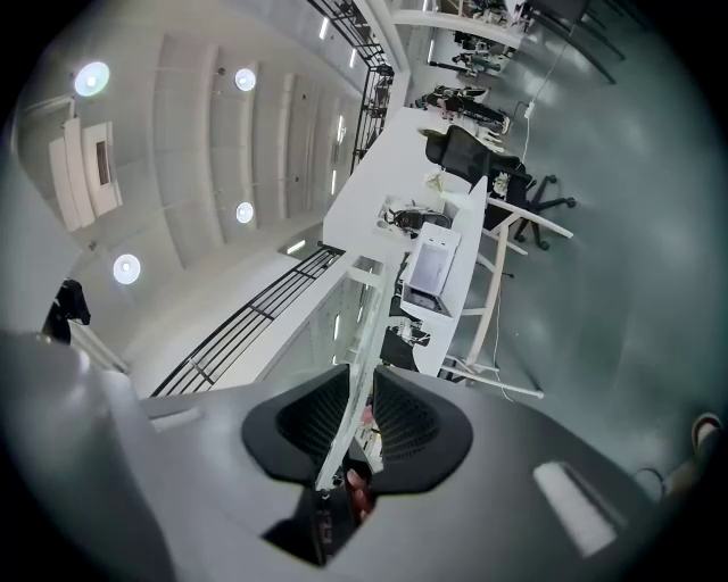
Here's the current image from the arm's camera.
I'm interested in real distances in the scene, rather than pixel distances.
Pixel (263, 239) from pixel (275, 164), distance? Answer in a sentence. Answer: They're about 254 cm apart.
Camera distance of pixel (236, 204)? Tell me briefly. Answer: Somewhere near 415 cm.
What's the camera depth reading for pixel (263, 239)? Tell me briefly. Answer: About 510 cm from the camera.
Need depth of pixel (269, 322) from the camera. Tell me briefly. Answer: Looks like 311 cm.
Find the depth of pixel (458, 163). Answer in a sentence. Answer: Pixel (458, 163) sits about 122 cm away.
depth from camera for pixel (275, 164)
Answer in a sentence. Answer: The camera is 455 cm from pixel (275, 164).
